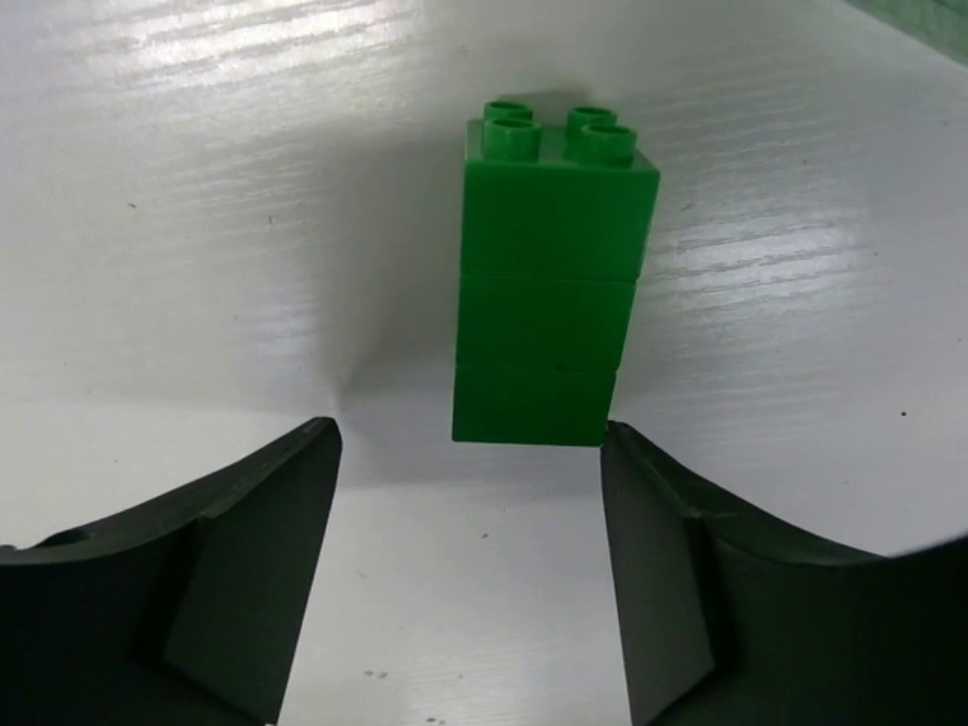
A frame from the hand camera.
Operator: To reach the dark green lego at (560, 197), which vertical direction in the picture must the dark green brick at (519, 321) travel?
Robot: up
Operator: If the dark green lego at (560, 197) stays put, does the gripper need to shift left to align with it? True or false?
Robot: False.
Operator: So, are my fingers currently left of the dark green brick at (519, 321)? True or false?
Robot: True.
